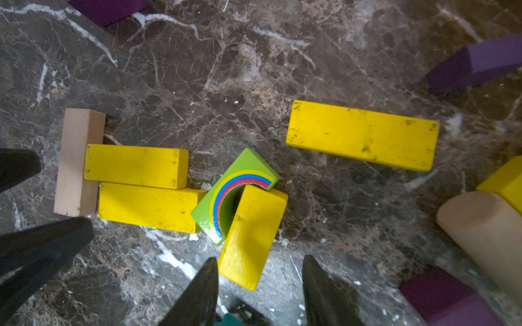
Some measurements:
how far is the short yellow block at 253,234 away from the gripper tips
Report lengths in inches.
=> It's 0.9in.
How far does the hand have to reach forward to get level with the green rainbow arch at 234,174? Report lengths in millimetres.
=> Something like 42mm.
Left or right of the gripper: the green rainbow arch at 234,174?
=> Left, judging by the image.
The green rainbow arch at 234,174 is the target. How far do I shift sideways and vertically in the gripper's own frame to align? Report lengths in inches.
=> You'd move 0.7in to the left and 1.1in up.
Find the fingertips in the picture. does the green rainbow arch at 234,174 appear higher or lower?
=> The green rainbow arch at 234,174 is higher in the picture.
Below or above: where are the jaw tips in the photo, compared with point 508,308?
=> The jaw tips appear above point 508,308 in the photo.
